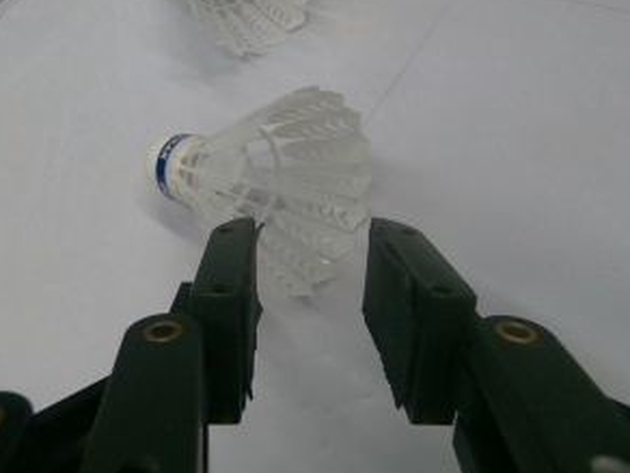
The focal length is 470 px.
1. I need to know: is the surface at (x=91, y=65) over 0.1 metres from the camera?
Yep
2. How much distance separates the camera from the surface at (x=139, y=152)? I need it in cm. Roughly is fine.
20 centimetres
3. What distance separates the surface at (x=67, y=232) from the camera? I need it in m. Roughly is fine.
0.19 metres
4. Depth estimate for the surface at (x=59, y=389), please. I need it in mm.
155 millimetres
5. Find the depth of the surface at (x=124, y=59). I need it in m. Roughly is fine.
0.23 metres
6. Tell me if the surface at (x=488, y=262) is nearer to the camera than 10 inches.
Yep
